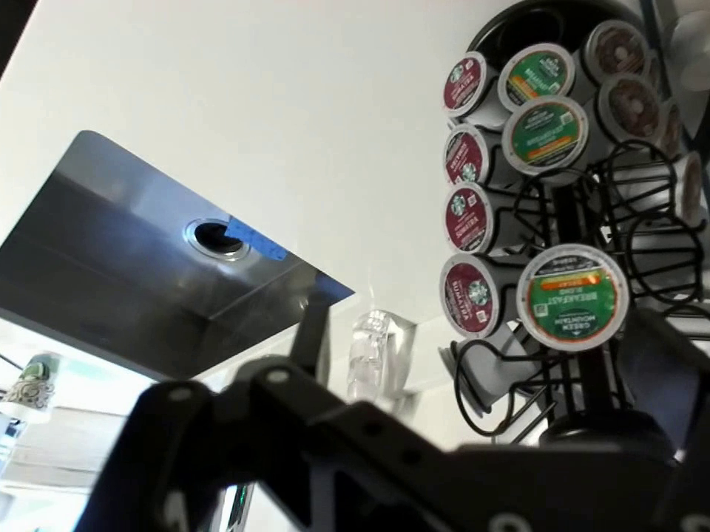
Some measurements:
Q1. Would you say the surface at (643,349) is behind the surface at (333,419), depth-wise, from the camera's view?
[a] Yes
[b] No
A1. [a] Yes

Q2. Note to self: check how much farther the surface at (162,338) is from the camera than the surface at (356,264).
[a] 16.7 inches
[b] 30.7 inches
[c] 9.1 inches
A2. [a] 16.7 inches

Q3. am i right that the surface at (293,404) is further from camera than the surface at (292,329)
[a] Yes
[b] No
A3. [b] No

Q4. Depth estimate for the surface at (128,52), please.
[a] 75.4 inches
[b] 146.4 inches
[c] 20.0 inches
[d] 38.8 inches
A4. [c] 20.0 inches

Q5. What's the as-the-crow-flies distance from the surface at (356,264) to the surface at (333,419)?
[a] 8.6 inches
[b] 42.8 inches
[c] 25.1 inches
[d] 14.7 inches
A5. [c] 25.1 inches

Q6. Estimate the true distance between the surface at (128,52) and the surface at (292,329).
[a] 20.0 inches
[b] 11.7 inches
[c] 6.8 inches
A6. [a] 20.0 inches

